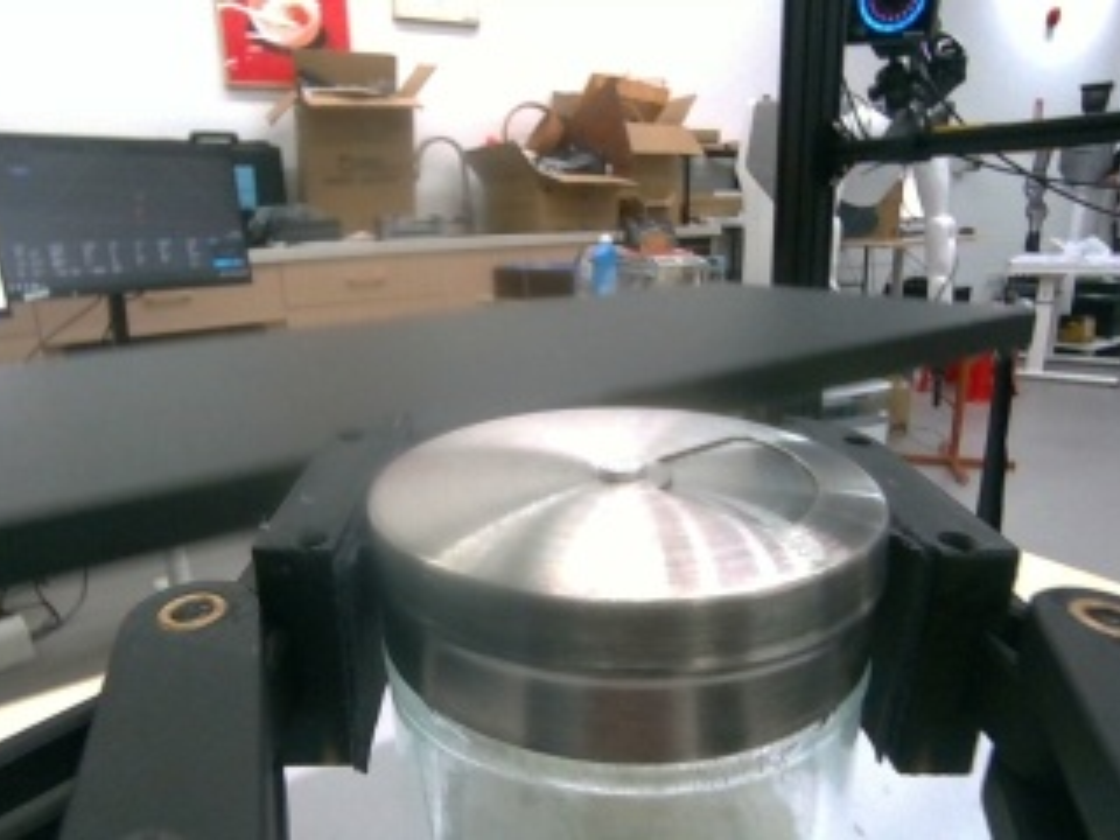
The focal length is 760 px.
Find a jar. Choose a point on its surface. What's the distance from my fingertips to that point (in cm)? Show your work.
Where the fingertips would meet: at (584, 472), depth ≈ 11.4 cm
Jar: at (628, 551), depth ≈ 7.1 cm
Forward = object depth − fingertip depth = 7.1 − 11.4 = -4.3 cm
Right of the fingertips ≈ 0.0 cm
Down from the fingertips ≈ 0.5 cm
Straight-line distance = √(forward² + right² + down²) = √((-4.3)² + 0.0² + 0.5²) = 4.3 cm
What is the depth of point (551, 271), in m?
2.087
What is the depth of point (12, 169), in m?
1.340
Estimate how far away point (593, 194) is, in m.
2.845
